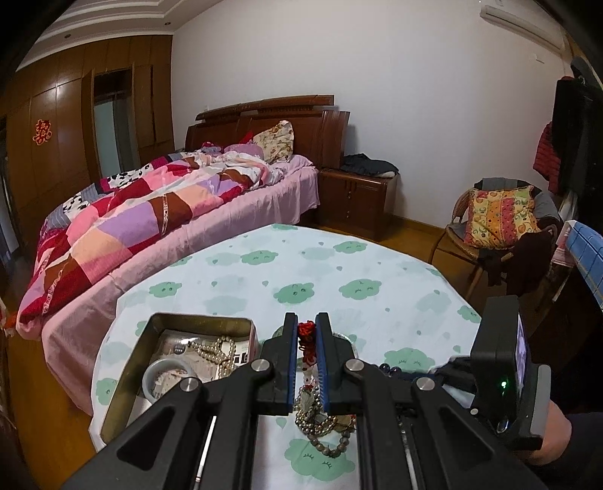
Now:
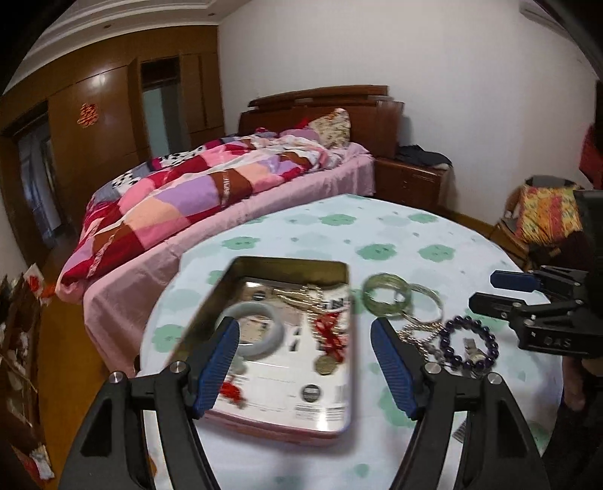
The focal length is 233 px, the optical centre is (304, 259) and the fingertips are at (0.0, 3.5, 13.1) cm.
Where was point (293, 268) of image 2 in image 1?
[206, 322]
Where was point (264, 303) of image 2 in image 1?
[181, 359]
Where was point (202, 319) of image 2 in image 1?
[131, 375]
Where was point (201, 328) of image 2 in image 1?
[131, 383]
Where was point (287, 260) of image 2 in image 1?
[198, 316]
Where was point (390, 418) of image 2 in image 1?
[296, 468]
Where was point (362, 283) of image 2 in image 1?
[275, 330]
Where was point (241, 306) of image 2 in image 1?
[161, 363]
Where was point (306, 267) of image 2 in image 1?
[217, 321]
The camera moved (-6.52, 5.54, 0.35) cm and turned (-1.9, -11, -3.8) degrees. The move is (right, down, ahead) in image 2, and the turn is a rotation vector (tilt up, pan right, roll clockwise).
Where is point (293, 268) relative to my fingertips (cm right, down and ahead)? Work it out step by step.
In image 1: (206, 322)
Lens distortion: too large to triangulate
Depth ≈ 29.4 cm
Right of the camera = (x - centre x) * depth / focal length = (293 - 304) * 29.4 / 233 = -1.4 cm
Down from the camera = (y - centre y) * depth / focal length = (268 - 259) * 29.4 / 233 = 1.1 cm
Offset = (right, down, depth) - fingertips = (-1.4, 1.1, 29.4) - (0.0, 3.5, 13.1) = (-1.4, -2.4, 16.3) cm
Between the fingers? no
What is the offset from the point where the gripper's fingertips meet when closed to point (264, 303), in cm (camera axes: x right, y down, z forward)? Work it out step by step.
In image 1: (181, 359)
Lens distortion: too large to triangulate
Depth ≈ 26.0 cm
Right of the camera = (x - centre x) * depth / focal length = (264 - 304) * 26.0 / 233 = -4.5 cm
Down from the camera = (y - centre y) * depth / focal length = (303 - 259) * 26.0 / 233 = 4.9 cm
Offset = (right, down, depth) - fingertips = (-4.5, 4.9, 26.0) - (0.0, 3.5, 13.1) = (-4.5, 1.4, 12.9) cm
Between the fingers? no
